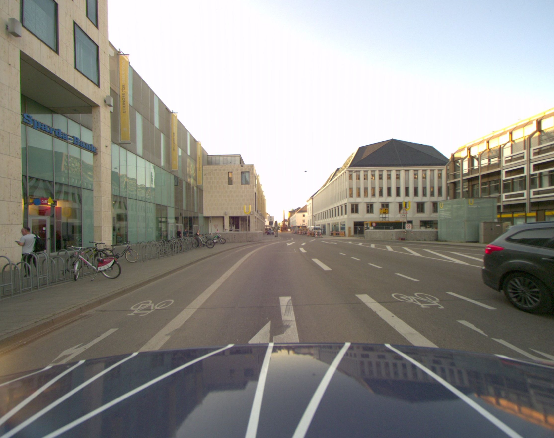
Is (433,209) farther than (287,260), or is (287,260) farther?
(433,209)

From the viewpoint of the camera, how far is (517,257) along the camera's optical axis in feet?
12.6

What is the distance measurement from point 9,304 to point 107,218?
10.2 meters

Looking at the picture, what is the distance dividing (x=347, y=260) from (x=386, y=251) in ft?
15.1

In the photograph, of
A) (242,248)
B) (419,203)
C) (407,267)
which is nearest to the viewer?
(407,267)

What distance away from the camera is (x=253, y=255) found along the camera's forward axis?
13.6 meters

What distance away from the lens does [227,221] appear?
43.4m

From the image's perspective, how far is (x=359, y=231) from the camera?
1545 inches

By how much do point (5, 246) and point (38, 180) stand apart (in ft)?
21.5

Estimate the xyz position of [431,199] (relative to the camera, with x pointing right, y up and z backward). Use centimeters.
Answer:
(2937, 363, -4414)

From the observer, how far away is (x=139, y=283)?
22.1 ft

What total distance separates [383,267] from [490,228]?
17.8 metres

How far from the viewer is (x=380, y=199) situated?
44.1 m

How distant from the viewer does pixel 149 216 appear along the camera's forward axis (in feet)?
80.2

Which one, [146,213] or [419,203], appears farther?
[419,203]

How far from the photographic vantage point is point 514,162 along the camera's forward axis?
83.4ft

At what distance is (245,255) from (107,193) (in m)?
9.47

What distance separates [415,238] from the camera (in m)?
24.5

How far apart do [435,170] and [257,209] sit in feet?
117

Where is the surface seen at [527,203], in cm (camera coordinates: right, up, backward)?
(2564, 152, -2397)

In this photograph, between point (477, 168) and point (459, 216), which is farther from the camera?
point (477, 168)

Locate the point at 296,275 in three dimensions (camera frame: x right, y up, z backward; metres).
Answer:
(0.66, -1.95, -7.65)

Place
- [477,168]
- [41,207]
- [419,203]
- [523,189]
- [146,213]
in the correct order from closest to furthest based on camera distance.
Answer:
[41,207]
[146,213]
[523,189]
[477,168]
[419,203]
